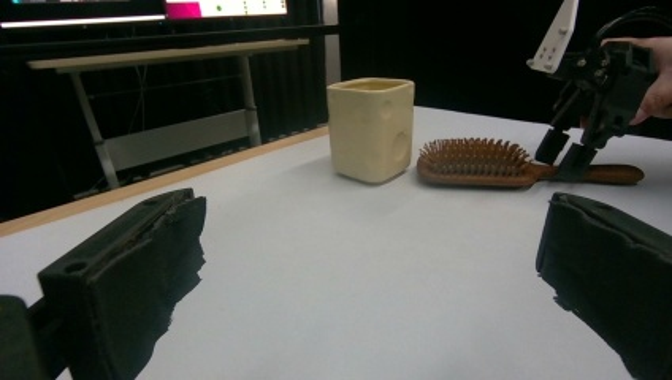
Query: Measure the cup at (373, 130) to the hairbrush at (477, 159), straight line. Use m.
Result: 0.120 metres
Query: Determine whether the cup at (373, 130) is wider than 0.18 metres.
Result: No
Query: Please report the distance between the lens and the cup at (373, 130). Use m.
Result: 0.372 metres
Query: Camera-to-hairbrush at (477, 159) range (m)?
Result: 0.378 metres
